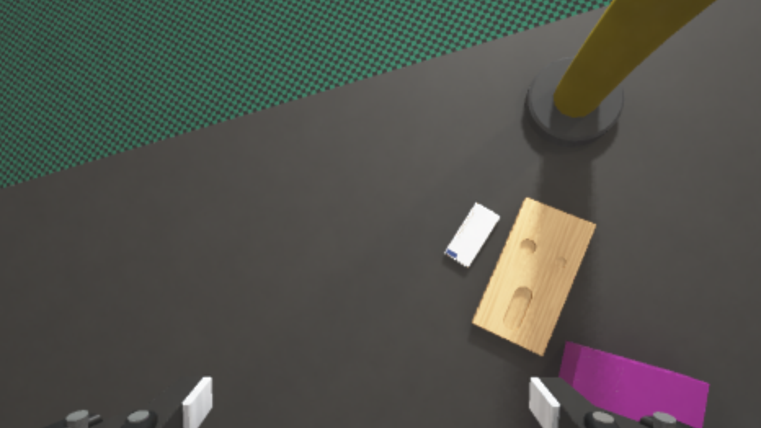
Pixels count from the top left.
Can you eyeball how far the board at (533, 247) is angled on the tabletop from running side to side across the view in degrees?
65 deg
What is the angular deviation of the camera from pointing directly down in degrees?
13 deg
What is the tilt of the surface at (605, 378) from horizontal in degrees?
0 deg
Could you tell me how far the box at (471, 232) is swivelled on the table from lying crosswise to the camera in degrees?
57 deg
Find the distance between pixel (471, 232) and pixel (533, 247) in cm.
6 cm
